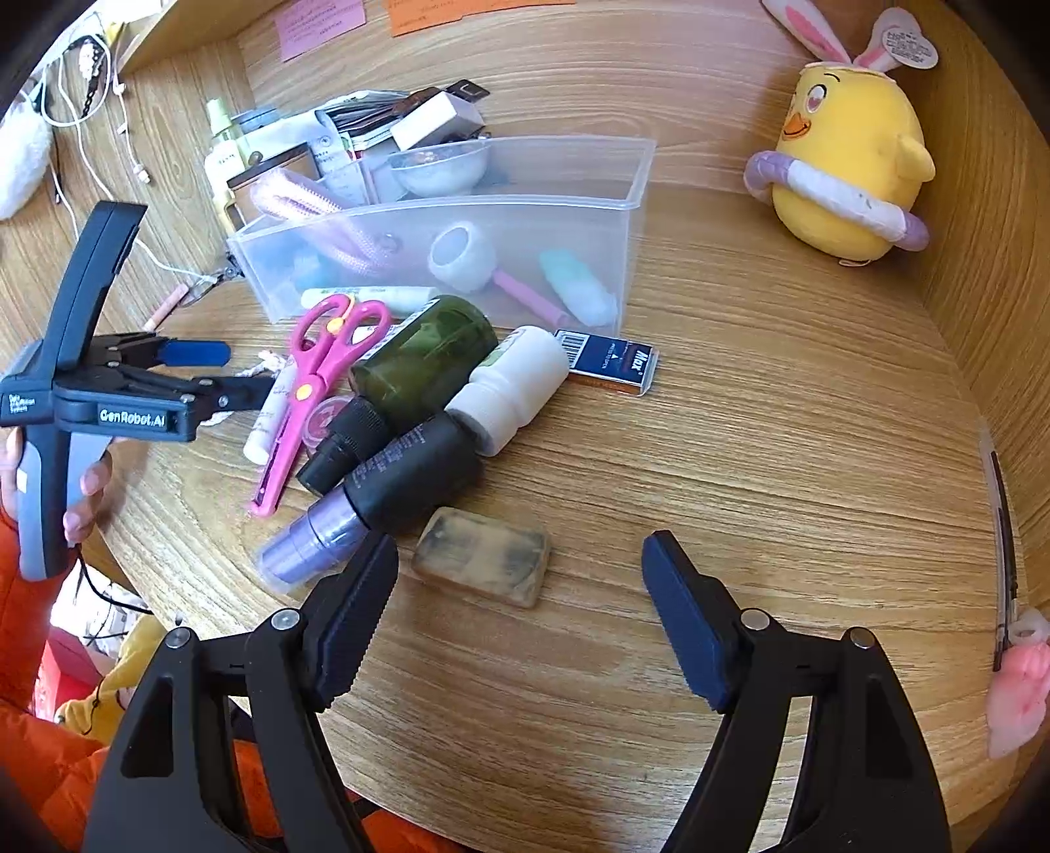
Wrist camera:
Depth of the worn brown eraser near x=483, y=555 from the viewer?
12.0 centimeters

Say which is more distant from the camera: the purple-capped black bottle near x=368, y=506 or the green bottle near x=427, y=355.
The green bottle

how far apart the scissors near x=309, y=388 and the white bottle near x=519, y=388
10.6 centimeters

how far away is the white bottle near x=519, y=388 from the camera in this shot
14.5 centimeters

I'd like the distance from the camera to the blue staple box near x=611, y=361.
17.1 centimeters

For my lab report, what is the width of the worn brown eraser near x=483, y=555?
2.4 centimeters

